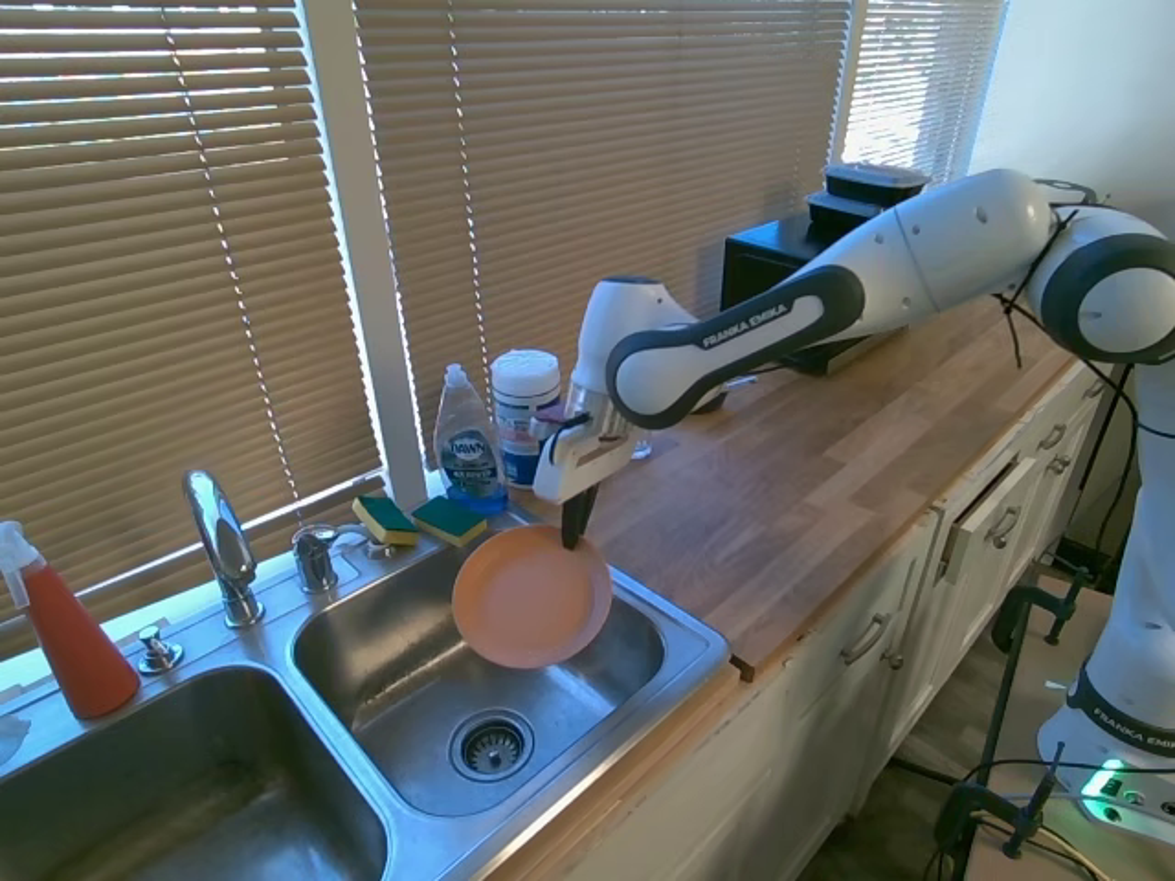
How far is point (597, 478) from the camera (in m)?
0.916
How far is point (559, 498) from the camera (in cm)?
83.6
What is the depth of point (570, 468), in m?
0.833
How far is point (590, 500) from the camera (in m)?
0.940
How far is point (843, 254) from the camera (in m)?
0.683
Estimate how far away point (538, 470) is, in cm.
83.5
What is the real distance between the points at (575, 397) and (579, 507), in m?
0.146
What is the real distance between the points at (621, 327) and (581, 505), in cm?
23.5
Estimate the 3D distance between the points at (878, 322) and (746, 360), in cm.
12.9
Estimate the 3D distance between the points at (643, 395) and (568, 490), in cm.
18.0
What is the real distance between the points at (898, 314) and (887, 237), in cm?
7.2
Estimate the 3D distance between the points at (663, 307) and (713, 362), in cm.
13.8
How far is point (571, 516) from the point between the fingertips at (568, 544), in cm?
5.0
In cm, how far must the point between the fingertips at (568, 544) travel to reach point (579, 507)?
6.8
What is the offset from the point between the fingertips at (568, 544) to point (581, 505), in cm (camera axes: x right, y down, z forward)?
1.7, -5.4, -3.9
